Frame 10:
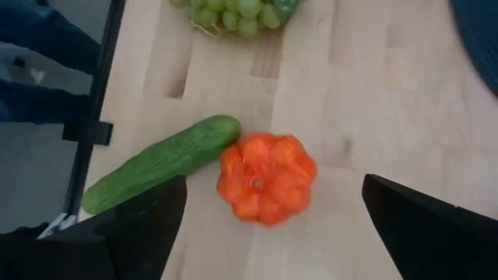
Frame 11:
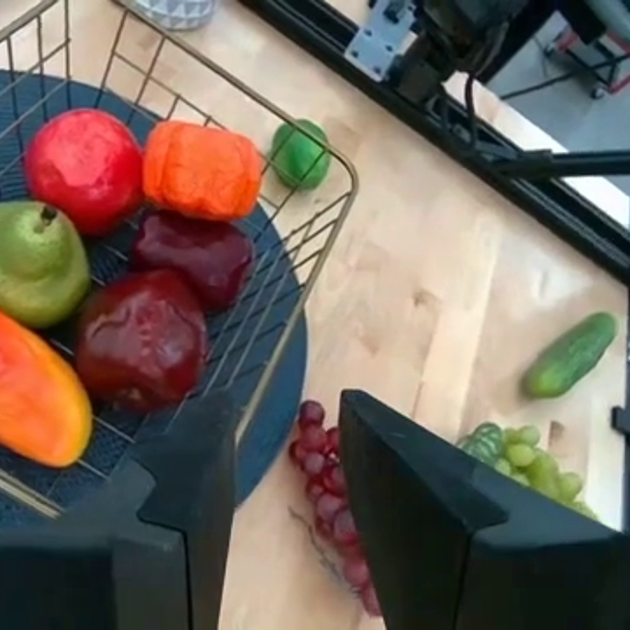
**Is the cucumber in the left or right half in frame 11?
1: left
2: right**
2

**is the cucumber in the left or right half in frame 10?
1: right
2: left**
2

